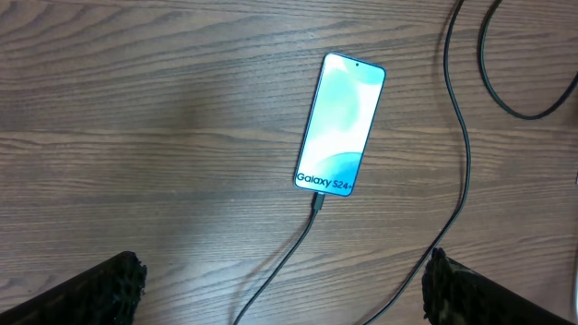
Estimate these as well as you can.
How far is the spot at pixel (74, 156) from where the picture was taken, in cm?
About 31.4cm
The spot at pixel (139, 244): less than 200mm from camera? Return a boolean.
False
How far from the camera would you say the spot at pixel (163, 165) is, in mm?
About 332mm
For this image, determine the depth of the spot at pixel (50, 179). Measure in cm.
About 31.5cm
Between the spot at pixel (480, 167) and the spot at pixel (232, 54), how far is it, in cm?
About 35.5cm
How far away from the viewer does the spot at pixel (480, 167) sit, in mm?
About 407mm
